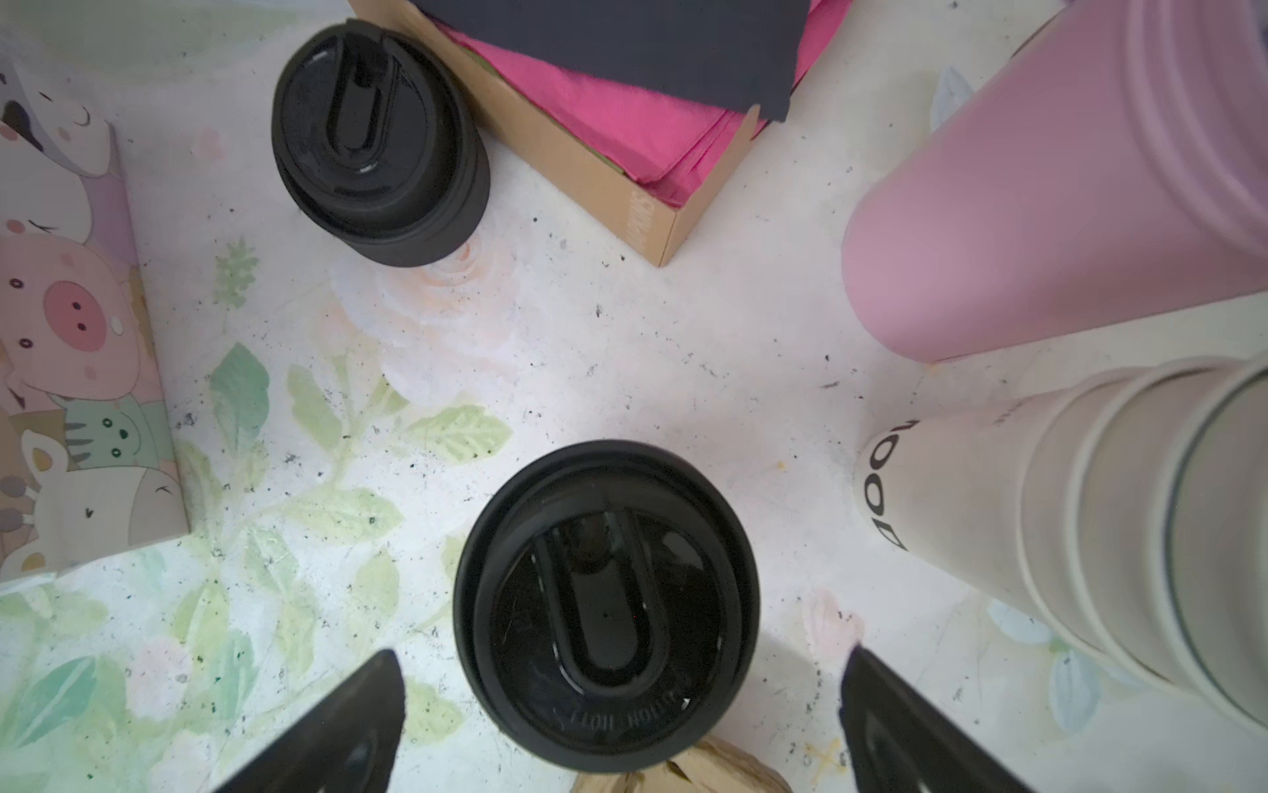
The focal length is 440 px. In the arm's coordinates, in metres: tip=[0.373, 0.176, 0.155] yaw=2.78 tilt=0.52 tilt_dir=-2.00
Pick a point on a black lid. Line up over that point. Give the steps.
Black lid: pixel (605, 590)
Where the gripper would land: (622, 629)
Error right in the image ~ -0.004 m
Error up in the image ~ 0.009 m
Image right, in the arm's axes = (cos(yaw), sin(yaw)) = (cos(2.78), sin(2.78)) = (-0.935, 0.354)
Image up, in the arm's axes = (-sin(yaw), cos(yaw)) = (-0.354, -0.935)
Move = error right * image right + error up * image up = -0.004 * (-0.935, 0.354) + 0.009 * (-0.354, -0.935) = (0.001, -0.010) m
Goal = tip + move = (0.373, 0.176) + (0.001, -0.010) = (0.374, 0.166) m
Distance to move = sqrt(0.001**2 + (-0.010)**2) = 0.010 m
Already lined up (within 0.02 m)? 0.010 < 0.02, so yes
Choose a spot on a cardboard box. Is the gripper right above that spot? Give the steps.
Cardboard box: pixel (644, 221)
Where the gripper would land: (622, 629)
Error right in the image ~ 0.012 m
Error up in the image ~ 0.140 m
Image right, in the arm's axes = (cos(yaw), sin(yaw)) = (cos(2.78), sin(2.78)) = (-0.935, 0.354)
Image up, in the arm's axes = (-sin(yaw), cos(yaw)) = (-0.354, -0.935)
Move = error right * image right + error up * image up = 0.012 * (-0.935, 0.354) + 0.140 * (-0.354, -0.935) = (-0.061, -0.127) m
Goal = tip + move = (0.373, 0.176) + (-0.061, -0.127) = (0.312, 0.049) m
Distance to move = sqrt((-0.061)**2 + (-0.127)**2) = 0.141 m
Lined up (within 0.02 m)? 0.141 >= 0.02, so no
